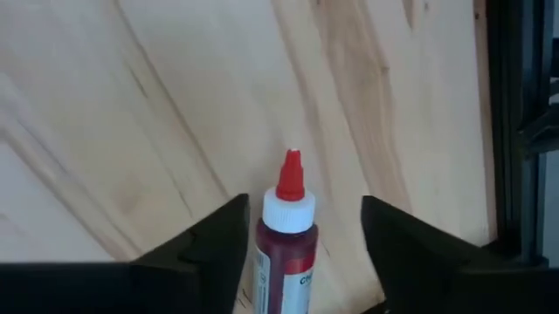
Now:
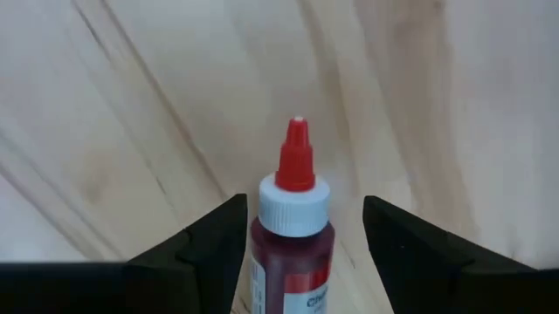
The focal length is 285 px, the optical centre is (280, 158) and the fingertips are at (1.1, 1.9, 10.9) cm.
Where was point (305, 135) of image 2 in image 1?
[298, 161]
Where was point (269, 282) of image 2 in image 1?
[272, 266]
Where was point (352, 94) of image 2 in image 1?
[328, 127]
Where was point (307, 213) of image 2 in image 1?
[300, 215]
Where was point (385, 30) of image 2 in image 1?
[350, 84]
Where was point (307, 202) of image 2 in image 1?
[299, 208]
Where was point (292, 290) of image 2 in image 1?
[290, 272]
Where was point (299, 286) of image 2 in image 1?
[294, 268]
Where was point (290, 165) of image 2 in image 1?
[287, 182]
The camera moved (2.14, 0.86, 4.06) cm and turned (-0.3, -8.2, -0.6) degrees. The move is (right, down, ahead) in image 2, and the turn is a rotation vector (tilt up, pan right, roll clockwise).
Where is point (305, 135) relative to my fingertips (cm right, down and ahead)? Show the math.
Match in image 1: (298, 161)
Lens distortion: small
With the camera's turn undone = (298, 161) rotated by (0.3, 8.2, 0.6) degrees = (340, 160)
Parallax in x = 340 − 305 = 35 px
Pixels from centre = 340 − 280 = 60 px
Depth = (focal length × move right − pixels from centre × move ahead) / parallax = (285 × 2.14 − 60 × 4.06) / 35 = (609.9 − 243.6) / 35 = 366.3 / 35 = 10.5 cm
Right of the camera = (x − centre x) × depth / focal length = (305 − 280) × 10.5 / 285 = 0.9 cm
Down from the camera = (y − centre y) × depth / focal length = (135 − 158) × 10.5 / 285 = -0.8 cm
Offset = (right, down, depth) − fingertips = (0.9, -0.8, 10.5) − (1.1, 1.9, 10.9) = (-0.2, -2.7, -0.4) cm
Between the fingers? no
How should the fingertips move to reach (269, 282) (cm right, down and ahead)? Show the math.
Match in image 1: (272, 266)
Lens distortion: small
With the camera's turn undone = (272, 266) rotated by (0.3, 8.2, 0.6) degrees = (312, 265)
Parallax in x = 312 − 269 = 43 px
Pixels from centre = 312 − 280 = 32 px
Depth = (focal length × move right − pixels from centre × move ahead) / parallax = (285 × 2.14 − 32 × 4.06) / 43 = (609.9 − 129.92) / 43 = 479.98 / 43 = 11.2 cm
Right of the camera = (x − centre x) × depth / focal length = (269 − 280) × 11.2 / 285 = -0.4 cm
Down from the camera = (y − centre y) × depth / focal length = (282 − 158) × 11.2 / 285 = 4.9 cm
Offset = (right, down, depth) − fingertips = (-0.4, 4.9, 11.2) − (1.1, 1.9, 10.9) = (-1.5, 3.0, 0.3) cm
Between the fingers? no
